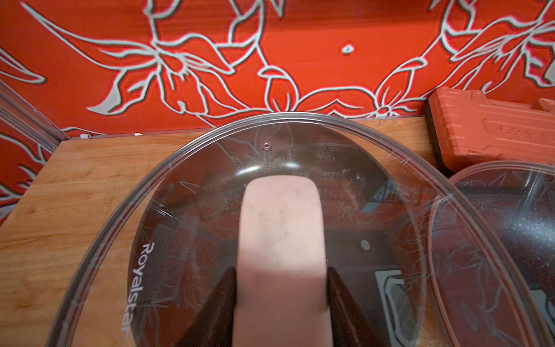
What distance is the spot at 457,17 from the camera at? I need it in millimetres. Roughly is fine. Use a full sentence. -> The spot at 457,17 lies at roughly 315 mm from the camera.
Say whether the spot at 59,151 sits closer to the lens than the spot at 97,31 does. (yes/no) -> no
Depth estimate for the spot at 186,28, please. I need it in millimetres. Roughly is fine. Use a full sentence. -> The camera is separated from the spot at 186,28 by 301 mm.
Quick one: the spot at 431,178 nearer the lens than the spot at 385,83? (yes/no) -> yes
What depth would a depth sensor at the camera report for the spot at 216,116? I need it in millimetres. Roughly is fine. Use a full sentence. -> The depth of the spot at 216,116 is 426 mm.
